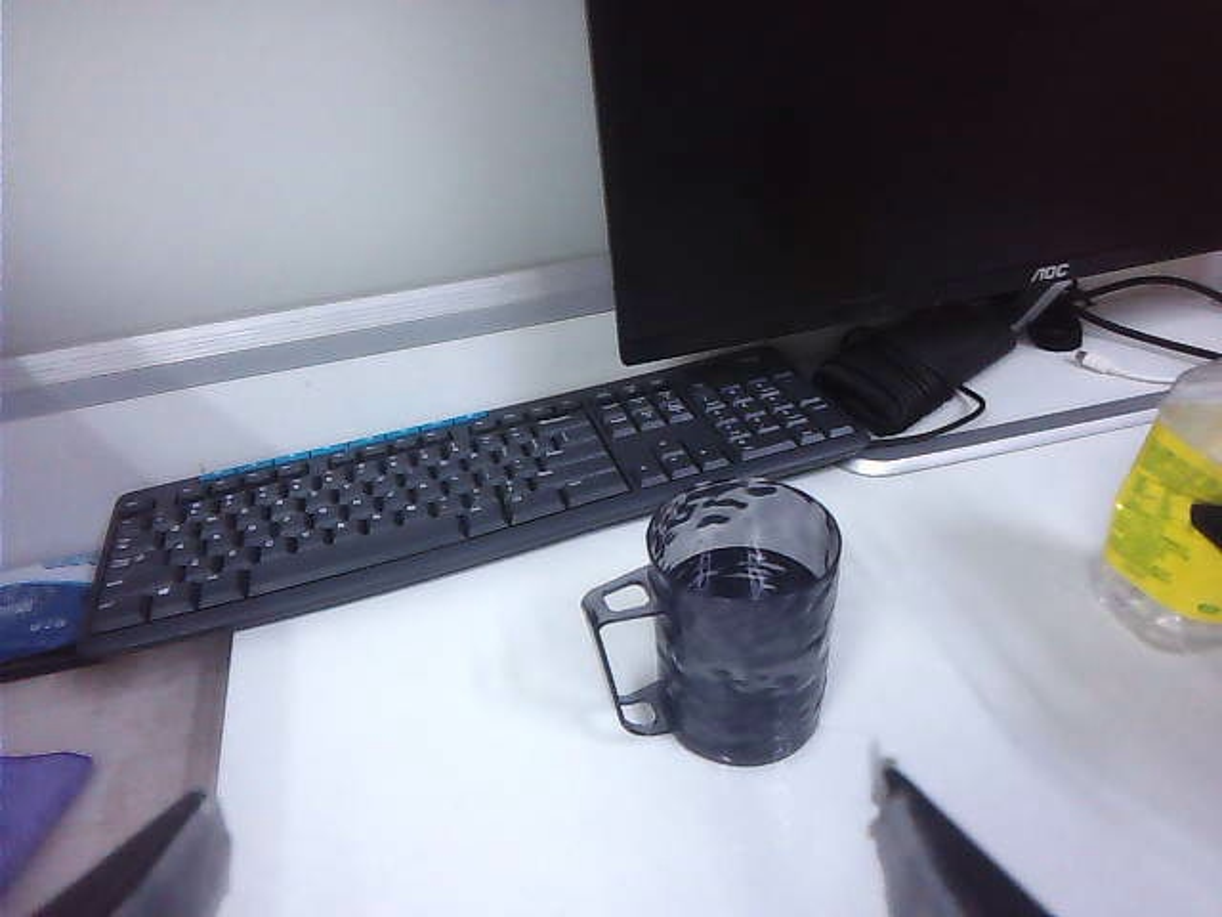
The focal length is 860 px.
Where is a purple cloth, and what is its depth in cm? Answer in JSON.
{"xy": [41, 784], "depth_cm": 43.3}
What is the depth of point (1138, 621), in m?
0.416
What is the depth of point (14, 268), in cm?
48.7
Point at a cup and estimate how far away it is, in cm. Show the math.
Pixel: (736, 581)
Opposite edges: (691, 749), (722, 481)
Apparent span = √((722 - 691)² + (749 - 481)²) = 270 px
Real span ≈ 11.5 cm
Depth = focal length × real span / apparent span = 860 × 11.5 / 270 = 36.6 cm
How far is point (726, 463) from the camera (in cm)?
51.0
